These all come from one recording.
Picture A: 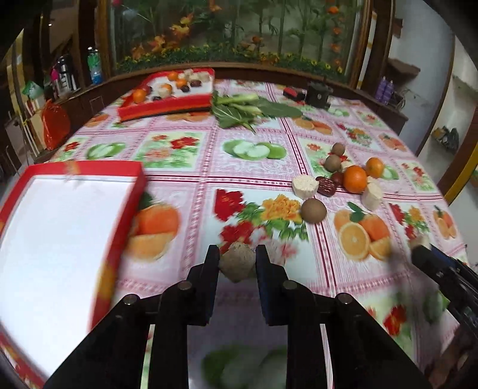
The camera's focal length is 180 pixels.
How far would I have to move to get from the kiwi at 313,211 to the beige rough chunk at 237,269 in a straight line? roughly 94 millimeters
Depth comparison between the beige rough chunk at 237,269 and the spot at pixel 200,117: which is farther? the spot at pixel 200,117
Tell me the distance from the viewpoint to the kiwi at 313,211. roughly 161 millimeters
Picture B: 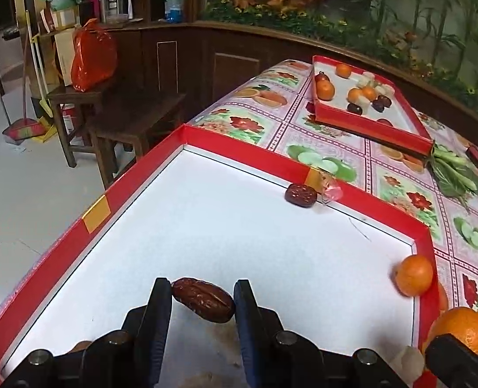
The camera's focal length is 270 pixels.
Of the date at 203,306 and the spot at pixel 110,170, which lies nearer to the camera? the date at 203,306
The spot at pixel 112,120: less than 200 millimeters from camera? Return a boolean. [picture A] false
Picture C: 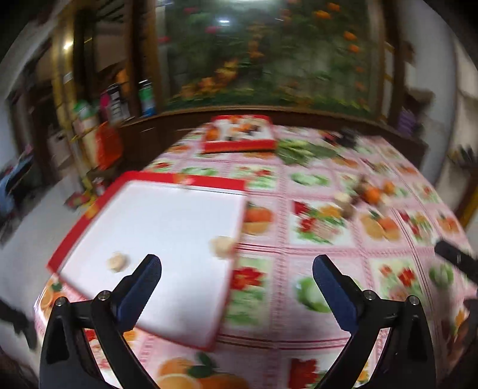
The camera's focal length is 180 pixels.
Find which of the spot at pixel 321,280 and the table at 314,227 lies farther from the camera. the table at 314,227
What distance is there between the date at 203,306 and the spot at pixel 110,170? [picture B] roughly 1140 millimeters
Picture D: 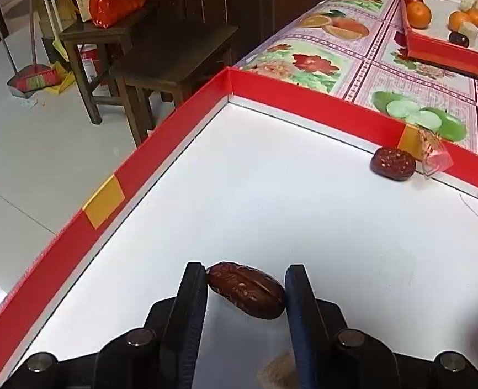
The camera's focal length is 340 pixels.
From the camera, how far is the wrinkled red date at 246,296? roughly 111 millimeters
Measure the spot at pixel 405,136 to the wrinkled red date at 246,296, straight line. roughly 144 millimeters
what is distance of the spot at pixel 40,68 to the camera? roughly 1743 millimeters
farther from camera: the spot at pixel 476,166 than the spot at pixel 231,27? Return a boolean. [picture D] false
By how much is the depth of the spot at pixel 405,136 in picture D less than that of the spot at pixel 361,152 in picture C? 308 millimeters
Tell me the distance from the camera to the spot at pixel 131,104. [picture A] roughly 337 millimeters
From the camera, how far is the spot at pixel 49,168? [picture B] roughly 1338 millimeters
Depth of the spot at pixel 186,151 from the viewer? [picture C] roughly 492 millimeters
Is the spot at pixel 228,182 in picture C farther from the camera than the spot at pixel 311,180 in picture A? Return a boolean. true
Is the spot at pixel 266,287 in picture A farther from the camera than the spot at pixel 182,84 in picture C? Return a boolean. false
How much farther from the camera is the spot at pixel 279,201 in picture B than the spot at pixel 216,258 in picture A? 132 millimeters
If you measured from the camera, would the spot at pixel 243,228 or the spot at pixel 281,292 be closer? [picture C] the spot at pixel 281,292
